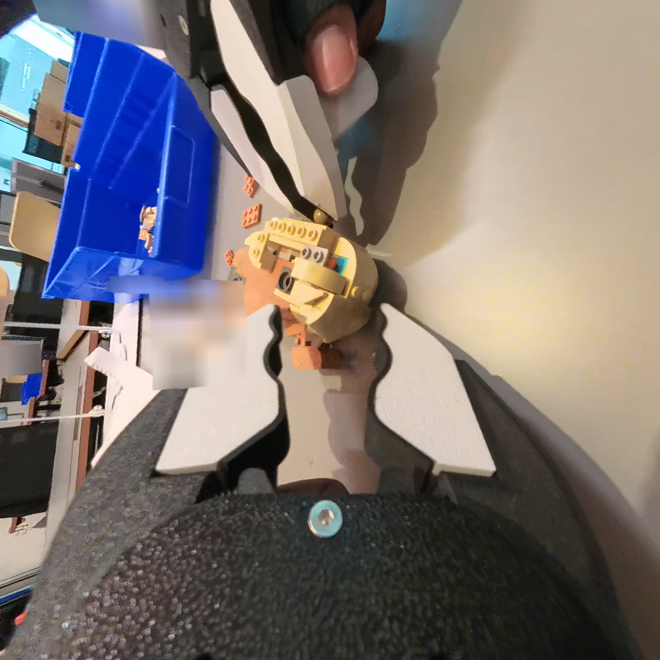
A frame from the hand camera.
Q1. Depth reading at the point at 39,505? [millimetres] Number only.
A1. 1986

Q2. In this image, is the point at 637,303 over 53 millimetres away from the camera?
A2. Yes.

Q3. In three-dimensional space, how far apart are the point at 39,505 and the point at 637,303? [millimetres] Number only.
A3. 3156

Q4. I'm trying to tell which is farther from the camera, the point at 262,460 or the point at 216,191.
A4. point at 216,191

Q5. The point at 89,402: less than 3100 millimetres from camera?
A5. Yes.

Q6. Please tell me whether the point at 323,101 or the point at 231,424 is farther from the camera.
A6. point at 323,101

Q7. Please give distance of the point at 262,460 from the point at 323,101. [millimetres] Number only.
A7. 143

